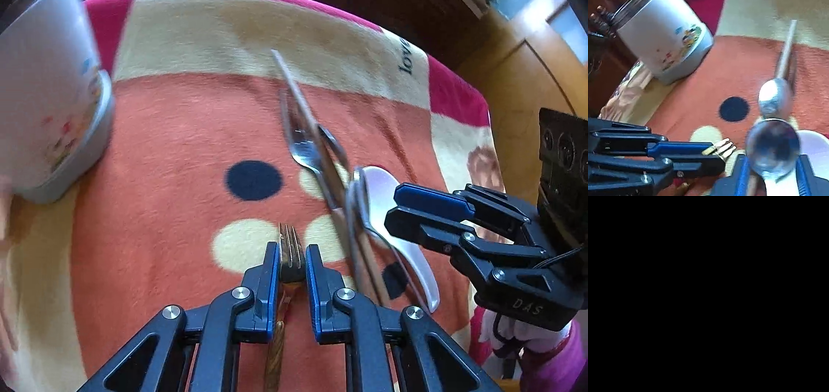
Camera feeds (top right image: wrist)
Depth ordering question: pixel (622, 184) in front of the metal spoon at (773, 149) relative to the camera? Yes
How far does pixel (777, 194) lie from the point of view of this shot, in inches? 4.9 in
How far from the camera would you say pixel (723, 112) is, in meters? 0.210 m
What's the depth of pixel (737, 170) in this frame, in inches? 4.1 in
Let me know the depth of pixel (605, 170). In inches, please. 4.8 in
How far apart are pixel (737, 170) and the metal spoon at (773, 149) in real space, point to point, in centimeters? 4.0 cm
